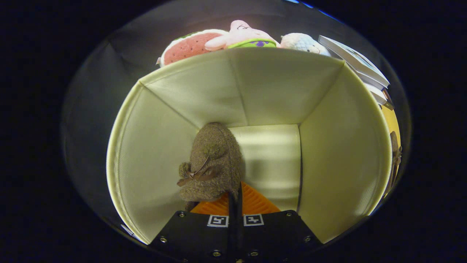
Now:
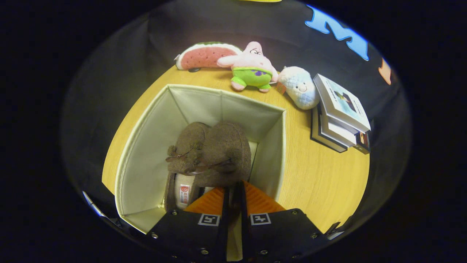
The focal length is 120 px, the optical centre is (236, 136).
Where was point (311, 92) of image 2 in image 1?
[326, 53]
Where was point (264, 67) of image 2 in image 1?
[263, 37]
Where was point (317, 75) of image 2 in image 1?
[320, 36]
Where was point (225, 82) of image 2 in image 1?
hidden
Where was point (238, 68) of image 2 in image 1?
[233, 46]
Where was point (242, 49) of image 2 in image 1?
[227, 30]
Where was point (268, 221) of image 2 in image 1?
on the gripper
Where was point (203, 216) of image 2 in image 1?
on the gripper
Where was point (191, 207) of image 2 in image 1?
on the gripper
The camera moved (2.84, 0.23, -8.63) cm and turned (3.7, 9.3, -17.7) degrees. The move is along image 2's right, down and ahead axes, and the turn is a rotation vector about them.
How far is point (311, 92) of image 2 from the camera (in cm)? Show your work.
In image 1: (326, 53)
Lens distortion: too large to triangulate
Depth ~ 29.9 cm
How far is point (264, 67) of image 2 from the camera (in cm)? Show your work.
In image 1: (263, 37)
Lens distortion: too large to triangulate
Depth ~ 30.1 cm
